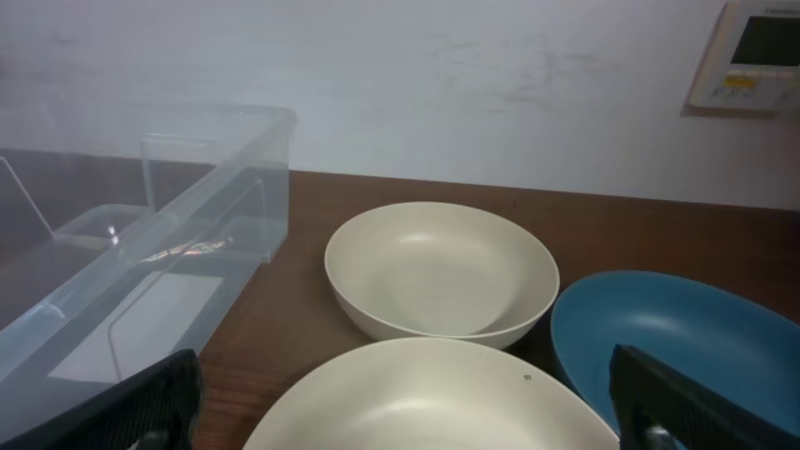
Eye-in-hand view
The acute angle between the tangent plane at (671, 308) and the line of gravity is 26 deg.
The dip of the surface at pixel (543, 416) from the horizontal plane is 66 deg.
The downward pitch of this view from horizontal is 30 deg.
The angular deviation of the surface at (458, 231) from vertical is 34 deg.
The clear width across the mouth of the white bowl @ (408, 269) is 0.190 metres.
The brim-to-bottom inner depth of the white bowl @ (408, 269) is 0.046 metres.
